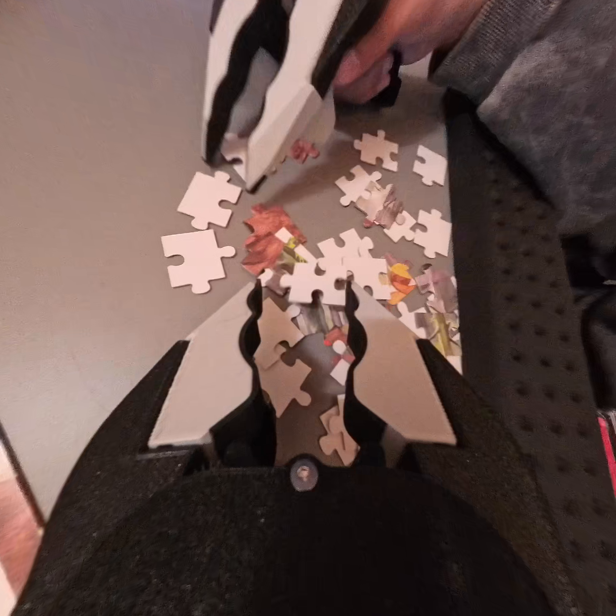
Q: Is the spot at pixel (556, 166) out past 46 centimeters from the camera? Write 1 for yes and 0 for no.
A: 0
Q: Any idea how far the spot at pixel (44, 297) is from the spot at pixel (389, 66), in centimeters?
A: 27.2
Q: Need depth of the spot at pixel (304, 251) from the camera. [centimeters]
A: 18.0
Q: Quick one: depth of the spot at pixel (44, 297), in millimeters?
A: 137
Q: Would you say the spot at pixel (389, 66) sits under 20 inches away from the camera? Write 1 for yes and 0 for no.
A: 1
